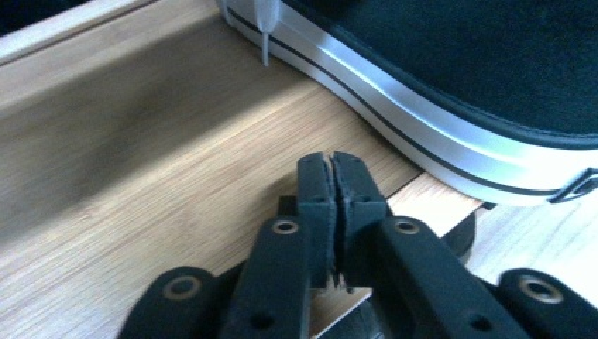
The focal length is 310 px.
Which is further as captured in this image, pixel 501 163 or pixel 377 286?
pixel 501 163

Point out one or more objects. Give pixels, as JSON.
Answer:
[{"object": "black canvas sneaker", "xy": [452, 78]}]

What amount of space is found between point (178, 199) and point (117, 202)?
2.5cm

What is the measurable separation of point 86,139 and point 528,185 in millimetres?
178

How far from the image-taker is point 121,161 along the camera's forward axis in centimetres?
12.9

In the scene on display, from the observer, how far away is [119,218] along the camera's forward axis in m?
0.116

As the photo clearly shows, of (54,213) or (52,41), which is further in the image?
(52,41)

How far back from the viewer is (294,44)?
5.33 inches

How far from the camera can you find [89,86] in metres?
0.154

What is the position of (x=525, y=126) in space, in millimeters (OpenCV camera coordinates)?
(68, -13, 91)

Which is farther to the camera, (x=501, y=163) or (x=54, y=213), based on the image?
(x=54, y=213)

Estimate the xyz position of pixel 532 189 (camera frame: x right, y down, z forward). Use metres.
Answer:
(0.080, 0.007, 0.104)

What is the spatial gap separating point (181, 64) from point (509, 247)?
0.306 meters

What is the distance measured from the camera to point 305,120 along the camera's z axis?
0.439 feet

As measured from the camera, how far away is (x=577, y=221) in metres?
0.283

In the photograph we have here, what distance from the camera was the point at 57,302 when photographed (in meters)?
0.102

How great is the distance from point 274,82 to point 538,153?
107 mm

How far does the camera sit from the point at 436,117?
10.3 cm
